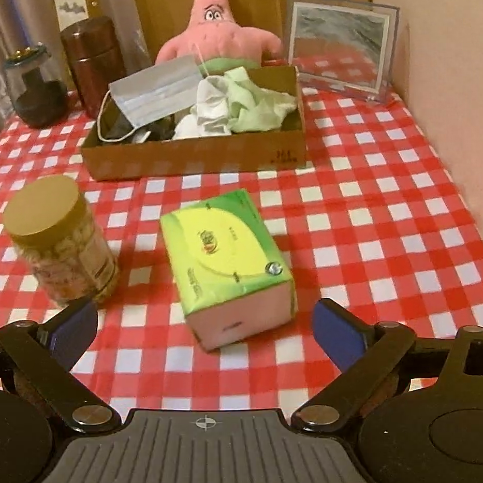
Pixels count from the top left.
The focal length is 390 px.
<question>how wide would u say the box near (233, 278) is</question>
<answer>roughly 9.5 centimeters</answer>
<question>Please report the distance between the lens and the box near (233, 278).</question>
<answer>The box near (233, 278) sits about 32.4 centimeters away.</answer>
<question>How long is the box near (233, 278) in reality?</question>
<answer>My estimate is 14.2 centimeters.</answer>
